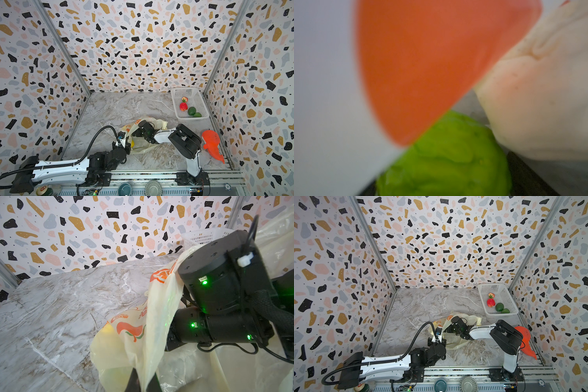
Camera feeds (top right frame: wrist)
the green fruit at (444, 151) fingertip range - 3.9 centimetres
